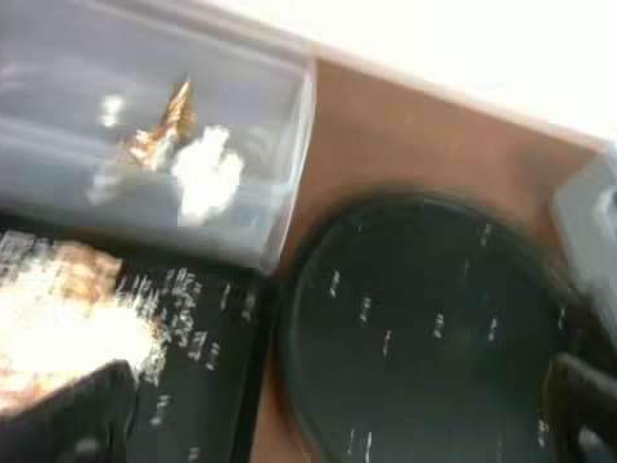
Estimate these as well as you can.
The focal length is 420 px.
For this image, determine the depth of the surface at (571, 91). In centimeters, please. Answer in a sentence.
Seen from the camera, the surface at (571, 91) lies at a depth of 64.5 centimetres.

Is the gap between the camera and the surface at (545, 30) smaller than 31 centimetres?
No

From where this photo was taken, how far away is the wrapper at (175, 117)? In centimeters, please. Answer in a sentence.
The wrapper at (175, 117) sits 41.8 centimetres from the camera.

please estimate depth for the ball at (208, 172)
In centimeters, please. Answer in a sentence.
Looking through the camera, the ball at (208, 172) is about 37.8 centimetres away.

Checking: how far is the surface at (483, 362) from my camera right now? In centimeters, please. Answer in a sentence.
Measured from the camera, the surface at (483, 362) is 38.6 centimetres away.

Farther one, the surface at (339, 130) or the surface at (59, 236)? Answer in a sentence.
In terms of distance to the camera, between the surface at (339, 130) and the surface at (59, 236) the larger belongs to the surface at (339, 130).

Need to know if the surface at (235, 261) is further from the camera than the surface at (347, 70).
No

